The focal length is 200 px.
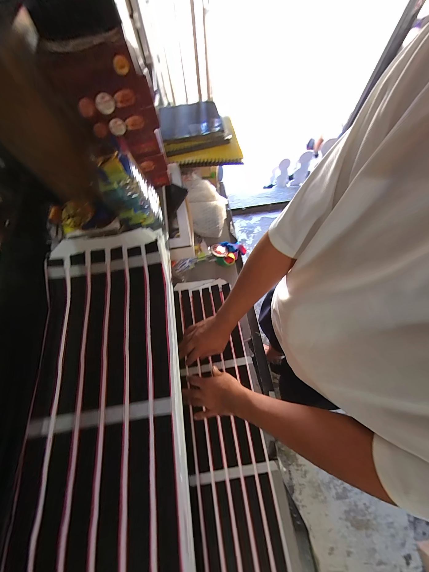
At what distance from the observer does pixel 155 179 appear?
0.439 m

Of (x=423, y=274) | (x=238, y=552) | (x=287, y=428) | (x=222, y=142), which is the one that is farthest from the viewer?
(x=222, y=142)

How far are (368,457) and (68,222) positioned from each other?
2.005ft

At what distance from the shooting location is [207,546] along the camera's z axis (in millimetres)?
446

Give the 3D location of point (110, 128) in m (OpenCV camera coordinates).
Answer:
(-0.177, -0.269, 0.347)

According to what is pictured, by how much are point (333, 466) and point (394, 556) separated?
1492mm

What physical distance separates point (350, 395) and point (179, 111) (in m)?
0.900

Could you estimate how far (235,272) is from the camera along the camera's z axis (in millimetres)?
689

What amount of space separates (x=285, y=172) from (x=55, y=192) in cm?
181.8

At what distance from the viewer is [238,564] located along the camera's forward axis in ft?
1.455

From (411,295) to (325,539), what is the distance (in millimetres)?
1523

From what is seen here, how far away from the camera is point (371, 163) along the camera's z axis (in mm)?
207

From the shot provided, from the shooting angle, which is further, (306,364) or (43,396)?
(306,364)

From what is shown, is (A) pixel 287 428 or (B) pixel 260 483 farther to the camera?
(B) pixel 260 483

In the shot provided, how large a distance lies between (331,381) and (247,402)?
0.182 metres

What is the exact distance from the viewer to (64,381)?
0.321 m

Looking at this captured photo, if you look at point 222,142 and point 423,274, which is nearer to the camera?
point 423,274

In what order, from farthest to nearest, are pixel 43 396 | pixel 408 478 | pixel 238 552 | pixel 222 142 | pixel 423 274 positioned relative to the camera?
1. pixel 222 142
2. pixel 238 552
3. pixel 43 396
4. pixel 408 478
5. pixel 423 274

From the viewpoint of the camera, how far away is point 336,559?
99.4 cm

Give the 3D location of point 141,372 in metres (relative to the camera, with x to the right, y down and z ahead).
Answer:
(-0.148, 0.176, 0.415)

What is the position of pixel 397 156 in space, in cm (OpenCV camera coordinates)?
(17.4, -12.3, 19.4)

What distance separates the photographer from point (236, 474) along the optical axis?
49.2 cm

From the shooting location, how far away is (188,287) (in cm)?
67.6
